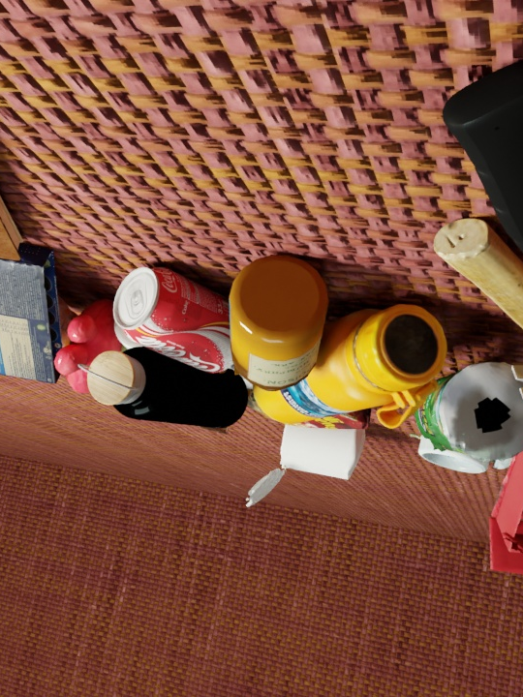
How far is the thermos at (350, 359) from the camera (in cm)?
73.9
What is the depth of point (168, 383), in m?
0.744
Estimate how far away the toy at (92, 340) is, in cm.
82.2
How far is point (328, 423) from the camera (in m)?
1.006
